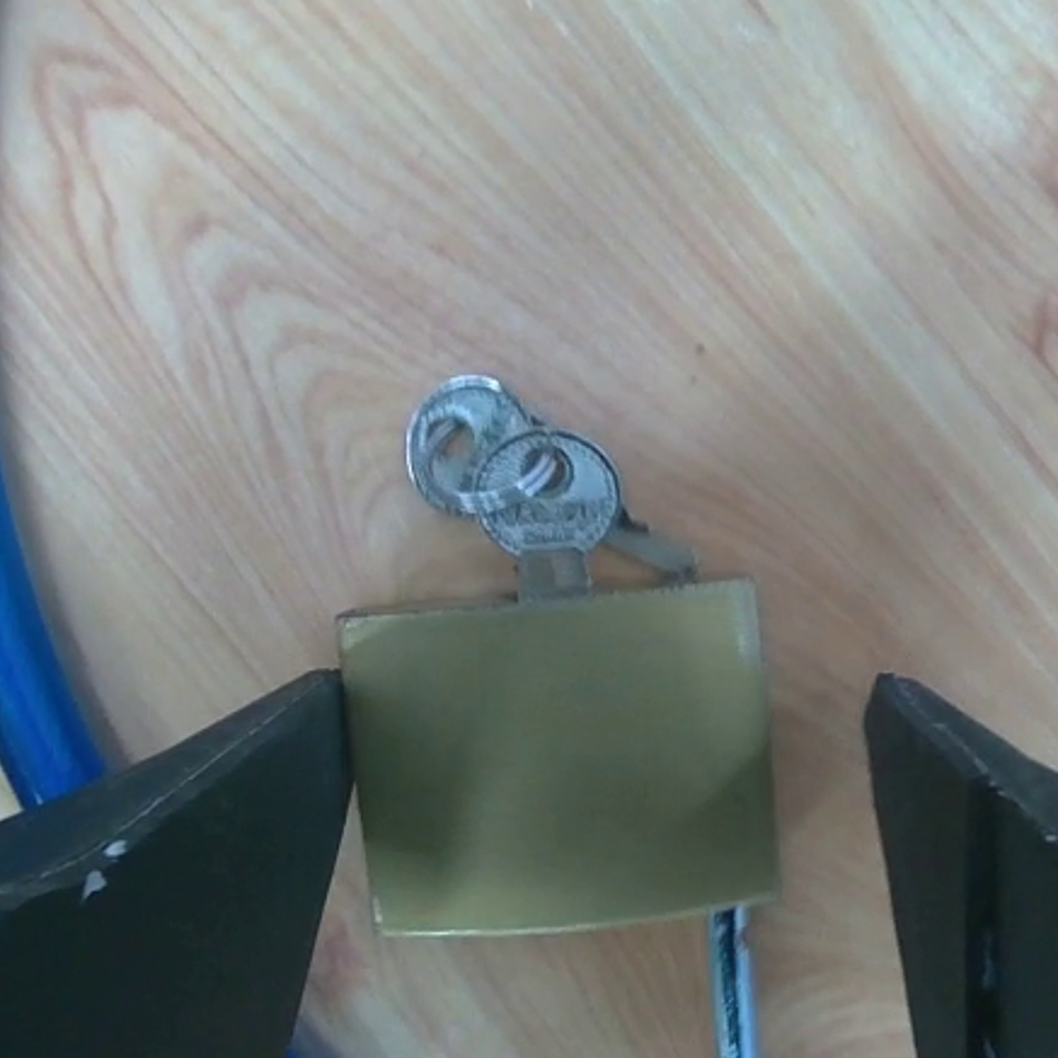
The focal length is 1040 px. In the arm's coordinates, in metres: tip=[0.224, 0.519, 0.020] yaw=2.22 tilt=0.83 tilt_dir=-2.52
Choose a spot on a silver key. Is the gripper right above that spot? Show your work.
Silver key: at (550, 526)
Spot straight below the gripper: (601, 700)
Offset right in the image ≈ -0.007 m
Offset up in the image ≈ 0.025 m
Image right, in the arm's axes = (cos(yaw), sin(yaw)) = (cos(2.22), sin(2.22)) = (-0.605, 0.797)
Image up, in the arm's axes = (-sin(yaw), cos(yaw)) = (-0.797, -0.605)
Move = offset right * image right + offset up * image up = -0.007 * (-0.605, 0.797) + 0.025 * (-0.797, -0.605) = (-0.016, -0.021) m
New position = tip + move = (0.224, 0.519) + (-0.016, -0.021) = (0.208, 0.498) m
Length of the move = sqrt((-0.016)^2 + (-0.021)^2) = 0.026 m
Lined up (within 0.02 m)? 0.026 >= 0.02, so no
